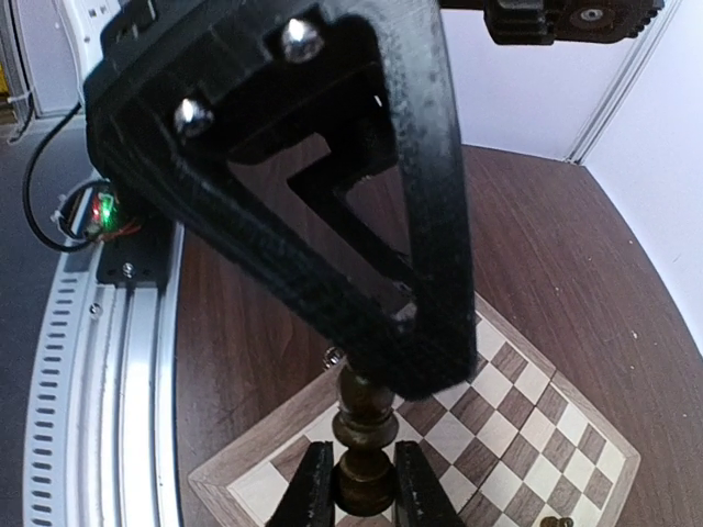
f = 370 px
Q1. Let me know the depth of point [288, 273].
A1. 2.4 inches

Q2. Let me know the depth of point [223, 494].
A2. 7.5 inches

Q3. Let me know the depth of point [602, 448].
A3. 10.3 inches

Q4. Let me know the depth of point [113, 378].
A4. 9.3 inches

